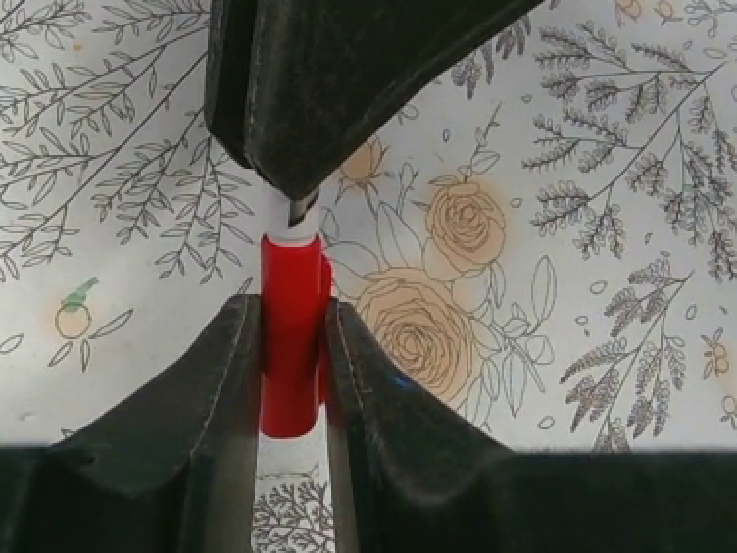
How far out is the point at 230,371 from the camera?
10.3 centimetres

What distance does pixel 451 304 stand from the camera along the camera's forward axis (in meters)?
0.221

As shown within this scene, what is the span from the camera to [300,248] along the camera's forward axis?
0.443 ft

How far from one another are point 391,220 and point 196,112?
0.062 m

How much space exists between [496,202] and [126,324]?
11.6cm

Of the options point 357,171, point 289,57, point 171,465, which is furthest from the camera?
point 357,171

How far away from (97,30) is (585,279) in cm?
16.0

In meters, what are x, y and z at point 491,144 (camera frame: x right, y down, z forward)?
(0.038, -0.041, 0.241)

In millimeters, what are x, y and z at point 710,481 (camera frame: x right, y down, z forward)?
(15, 9, 36)

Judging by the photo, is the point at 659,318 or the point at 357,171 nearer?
the point at 357,171

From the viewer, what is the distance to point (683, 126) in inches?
10.99

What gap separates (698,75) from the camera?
290mm

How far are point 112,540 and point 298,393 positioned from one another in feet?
0.330

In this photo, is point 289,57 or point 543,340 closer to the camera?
point 289,57

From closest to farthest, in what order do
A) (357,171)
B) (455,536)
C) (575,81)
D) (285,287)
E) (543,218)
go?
(455,536), (285,287), (357,171), (543,218), (575,81)

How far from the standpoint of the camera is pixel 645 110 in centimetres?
27.3

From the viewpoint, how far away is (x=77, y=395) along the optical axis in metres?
0.172

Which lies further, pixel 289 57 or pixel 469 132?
pixel 469 132

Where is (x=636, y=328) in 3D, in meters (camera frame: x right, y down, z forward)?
(0.082, 0.016, 0.247)

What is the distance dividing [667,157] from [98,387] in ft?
0.665

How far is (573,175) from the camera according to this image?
0.826 ft

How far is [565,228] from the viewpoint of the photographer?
0.245 meters

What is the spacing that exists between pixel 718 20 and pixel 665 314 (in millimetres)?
128
